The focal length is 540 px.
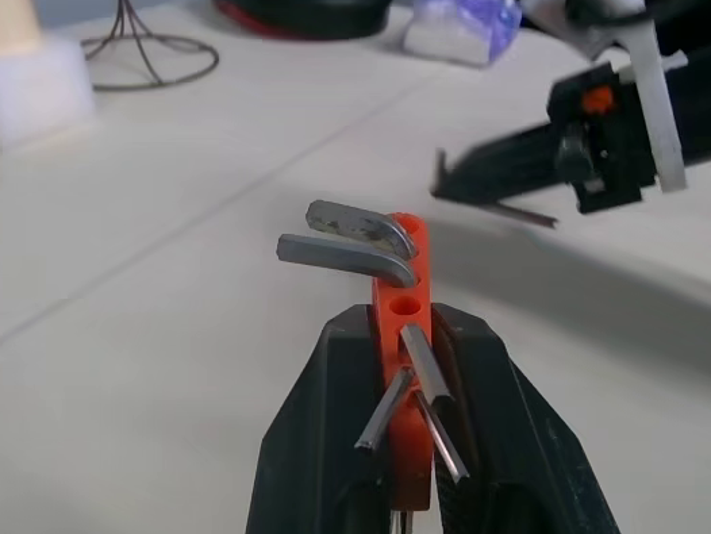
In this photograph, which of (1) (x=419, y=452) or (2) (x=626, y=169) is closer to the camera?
(1) (x=419, y=452)

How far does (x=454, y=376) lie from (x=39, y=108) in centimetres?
38.4

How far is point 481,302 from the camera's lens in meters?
0.249

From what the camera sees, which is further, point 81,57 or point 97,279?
point 81,57

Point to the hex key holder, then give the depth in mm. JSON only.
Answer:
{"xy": [404, 315], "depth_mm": 82}

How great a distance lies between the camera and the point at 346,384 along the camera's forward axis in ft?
0.226

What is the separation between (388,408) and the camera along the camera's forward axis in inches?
2.60

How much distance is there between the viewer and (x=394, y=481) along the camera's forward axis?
0.075 m

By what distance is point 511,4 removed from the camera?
1.953 feet

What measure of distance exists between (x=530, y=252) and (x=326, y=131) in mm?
187

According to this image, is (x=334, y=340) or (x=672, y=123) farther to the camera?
(x=672, y=123)

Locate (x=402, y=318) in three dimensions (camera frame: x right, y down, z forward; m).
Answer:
(0.007, 0.008, 0.082)

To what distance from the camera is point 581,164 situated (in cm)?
21.5

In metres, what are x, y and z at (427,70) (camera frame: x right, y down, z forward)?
(0.071, -0.193, 0.531)

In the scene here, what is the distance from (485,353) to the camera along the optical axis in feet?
0.247

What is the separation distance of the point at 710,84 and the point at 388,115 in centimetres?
26.4

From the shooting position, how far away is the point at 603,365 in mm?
225

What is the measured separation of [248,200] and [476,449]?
273mm
